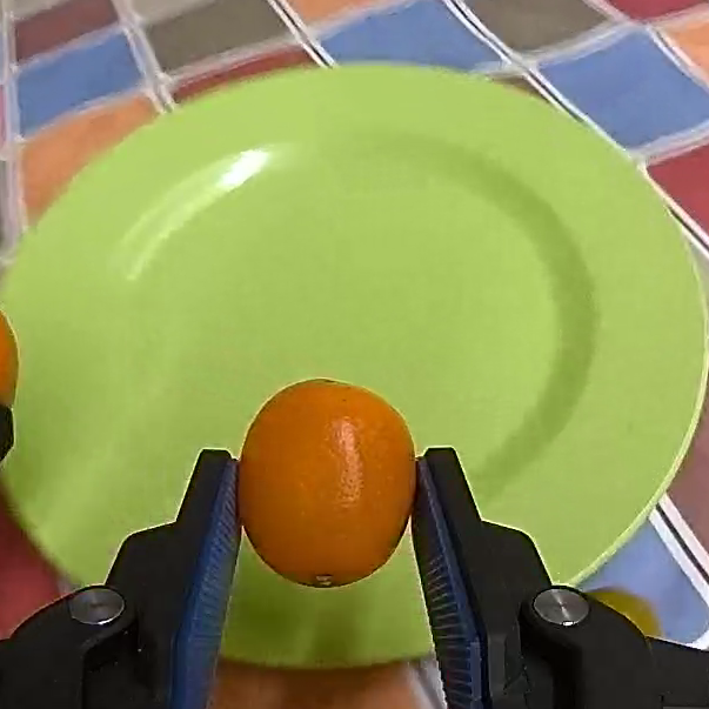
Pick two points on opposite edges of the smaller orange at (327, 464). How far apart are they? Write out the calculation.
Real size ≈ 3.4 cm
Endpoints: (323, 588), (331, 380)
Size in the image = sqrt((331 - 323)^2 + (588 - 380)^2) = 208 px
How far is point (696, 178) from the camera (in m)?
0.25
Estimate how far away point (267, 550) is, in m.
0.11
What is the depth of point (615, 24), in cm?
32.7
